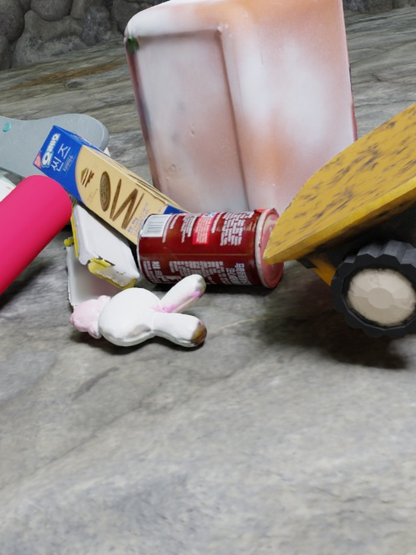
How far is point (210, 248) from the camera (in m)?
0.684
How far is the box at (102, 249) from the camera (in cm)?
81.0
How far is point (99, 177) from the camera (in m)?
0.822
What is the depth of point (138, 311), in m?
0.635
